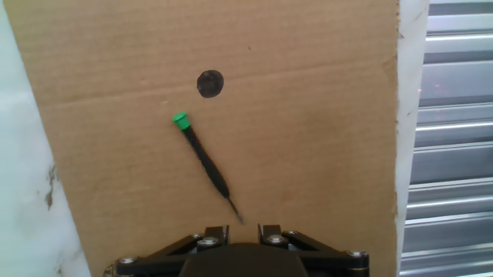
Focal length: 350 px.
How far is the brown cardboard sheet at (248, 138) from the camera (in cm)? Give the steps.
Real size ≈ 29.1 cm
Opposite edges: (48, 138), (394, 138)
Size in the image = 394 − 48 = 346 px
Distance from the camera = focal length × real size ÷ size in the image = 350 × 29.1 ÷ 346 = 29.4 cm
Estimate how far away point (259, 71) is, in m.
0.278
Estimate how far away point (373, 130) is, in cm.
30.7
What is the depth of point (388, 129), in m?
0.309
